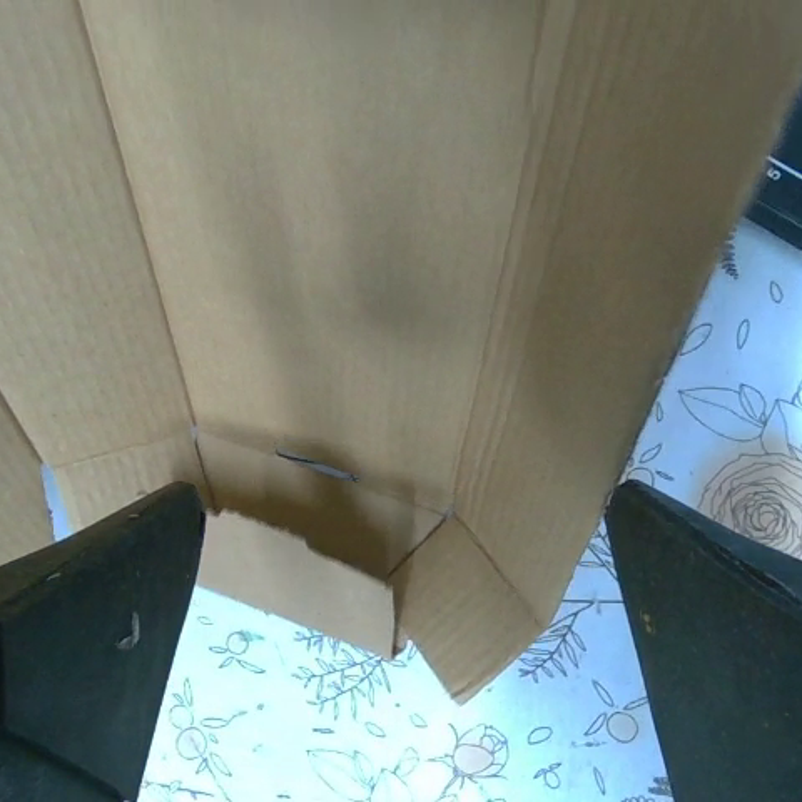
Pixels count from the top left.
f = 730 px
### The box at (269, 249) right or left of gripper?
left

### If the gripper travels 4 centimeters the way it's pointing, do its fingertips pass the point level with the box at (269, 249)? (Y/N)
N

